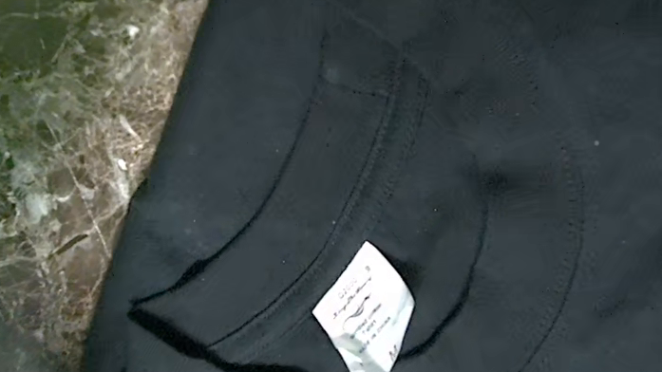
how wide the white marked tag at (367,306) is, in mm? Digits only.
26
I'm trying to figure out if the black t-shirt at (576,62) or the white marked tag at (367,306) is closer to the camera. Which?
black t-shirt
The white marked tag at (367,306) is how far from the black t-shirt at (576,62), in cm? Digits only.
9.1
